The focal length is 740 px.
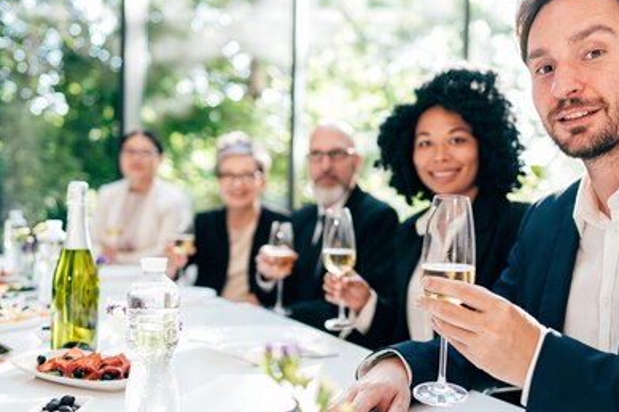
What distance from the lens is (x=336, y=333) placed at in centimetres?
271

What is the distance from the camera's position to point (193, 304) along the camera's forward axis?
2.59m

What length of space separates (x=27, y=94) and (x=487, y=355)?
17.9 feet

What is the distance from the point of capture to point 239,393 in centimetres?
140

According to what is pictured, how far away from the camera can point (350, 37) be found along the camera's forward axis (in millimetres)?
5708

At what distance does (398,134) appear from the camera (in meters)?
2.82

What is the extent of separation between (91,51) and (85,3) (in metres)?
0.36

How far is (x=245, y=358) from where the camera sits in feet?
5.41

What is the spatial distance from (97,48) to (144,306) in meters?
4.78

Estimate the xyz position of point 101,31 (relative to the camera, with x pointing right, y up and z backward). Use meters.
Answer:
(-1.55, 1.31, -5.72)

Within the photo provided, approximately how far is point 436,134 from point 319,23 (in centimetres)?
341

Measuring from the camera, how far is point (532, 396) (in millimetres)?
1024

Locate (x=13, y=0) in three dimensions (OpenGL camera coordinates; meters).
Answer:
(-2.22, 1.55, -5.83)

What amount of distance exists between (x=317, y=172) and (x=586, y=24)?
7.19ft

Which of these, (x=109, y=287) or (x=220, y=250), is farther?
(x=220, y=250)

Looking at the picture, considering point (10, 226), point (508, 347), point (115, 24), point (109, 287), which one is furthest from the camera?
point (115, 24)

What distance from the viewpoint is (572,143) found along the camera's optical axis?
1431mm

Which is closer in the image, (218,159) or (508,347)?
(508,347)

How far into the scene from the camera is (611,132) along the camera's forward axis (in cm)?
139

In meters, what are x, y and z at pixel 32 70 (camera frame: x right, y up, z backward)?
(-2.08, 1.02, -5.82)

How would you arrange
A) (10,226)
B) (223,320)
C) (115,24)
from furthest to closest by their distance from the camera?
(115,24)
(10,226)
(223,320)

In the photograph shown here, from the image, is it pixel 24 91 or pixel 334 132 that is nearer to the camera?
pixel 334 132

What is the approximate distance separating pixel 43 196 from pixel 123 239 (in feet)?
4.62
